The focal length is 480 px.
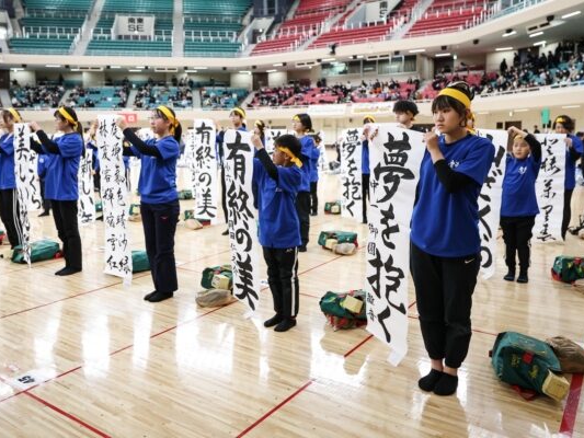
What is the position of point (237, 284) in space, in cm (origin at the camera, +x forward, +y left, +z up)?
(408, 47, -56)

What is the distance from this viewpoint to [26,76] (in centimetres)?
3348

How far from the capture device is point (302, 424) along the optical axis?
2593 millimetres

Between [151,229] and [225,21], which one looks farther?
[225,21]

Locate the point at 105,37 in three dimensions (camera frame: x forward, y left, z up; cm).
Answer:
(3408, 1334, 1298)

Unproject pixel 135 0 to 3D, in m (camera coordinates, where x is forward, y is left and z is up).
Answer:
(37.85, 12.45, 17.37)

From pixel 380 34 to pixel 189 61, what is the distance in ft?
42.0

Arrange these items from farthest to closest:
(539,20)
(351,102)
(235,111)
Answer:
(351,102), (539,20), (235,111)

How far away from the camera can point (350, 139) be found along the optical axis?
8.50m

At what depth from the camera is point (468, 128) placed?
2.84 metres

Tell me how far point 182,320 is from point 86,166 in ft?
18.7

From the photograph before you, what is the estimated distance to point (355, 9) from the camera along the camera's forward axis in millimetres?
33998

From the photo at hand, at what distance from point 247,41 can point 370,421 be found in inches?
1458

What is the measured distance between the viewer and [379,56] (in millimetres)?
29806

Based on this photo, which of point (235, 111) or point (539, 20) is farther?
point (539, 20)

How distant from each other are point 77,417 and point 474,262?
7.79ft

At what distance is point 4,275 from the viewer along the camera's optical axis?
221 inches

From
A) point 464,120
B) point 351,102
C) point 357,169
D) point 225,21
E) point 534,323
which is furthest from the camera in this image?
point 225,21

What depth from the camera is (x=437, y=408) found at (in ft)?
8.93

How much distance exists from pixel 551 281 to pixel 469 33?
865 inches

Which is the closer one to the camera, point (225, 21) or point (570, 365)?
point (570, 365)

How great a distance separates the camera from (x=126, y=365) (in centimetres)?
331

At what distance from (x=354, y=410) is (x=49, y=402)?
1.79m
